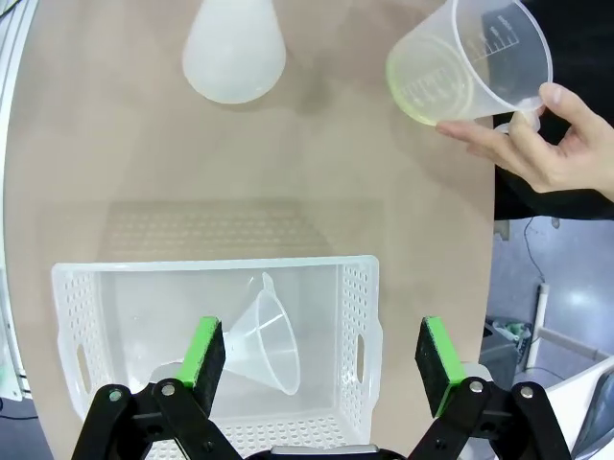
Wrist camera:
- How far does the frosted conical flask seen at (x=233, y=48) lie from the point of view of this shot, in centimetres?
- About 24 cm.
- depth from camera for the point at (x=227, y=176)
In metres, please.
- The depth is 0.34 m.
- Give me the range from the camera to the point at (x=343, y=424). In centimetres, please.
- Roughly 36 cm.
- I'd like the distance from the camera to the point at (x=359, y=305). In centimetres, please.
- 33 cm or so.
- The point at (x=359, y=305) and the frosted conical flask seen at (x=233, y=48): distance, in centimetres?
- roughly 25 cm
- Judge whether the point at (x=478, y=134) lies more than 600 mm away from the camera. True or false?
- false
